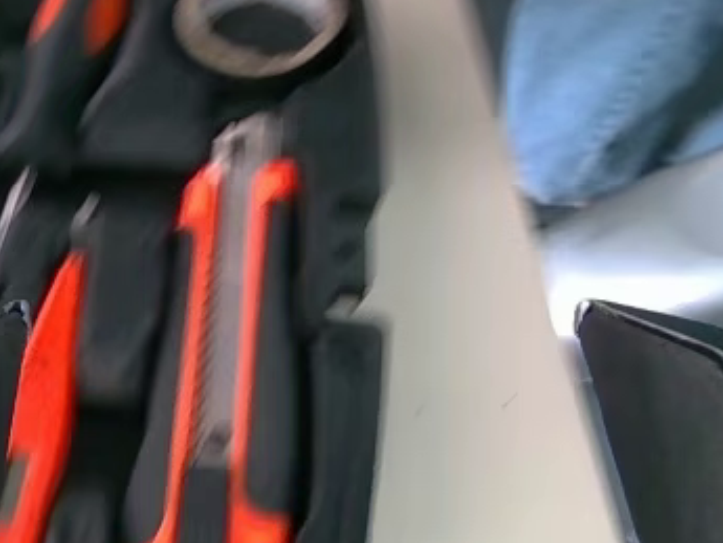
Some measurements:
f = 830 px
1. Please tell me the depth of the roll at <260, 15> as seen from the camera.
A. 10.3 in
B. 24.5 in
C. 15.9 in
A. 10.3 in
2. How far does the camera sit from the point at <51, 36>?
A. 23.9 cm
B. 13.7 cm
A. 23.9 cm
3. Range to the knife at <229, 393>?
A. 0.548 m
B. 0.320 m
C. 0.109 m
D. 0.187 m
D. 0.187 m
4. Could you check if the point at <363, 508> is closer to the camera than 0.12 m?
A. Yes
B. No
B. No
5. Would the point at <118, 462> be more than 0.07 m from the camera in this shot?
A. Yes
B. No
A. Yes
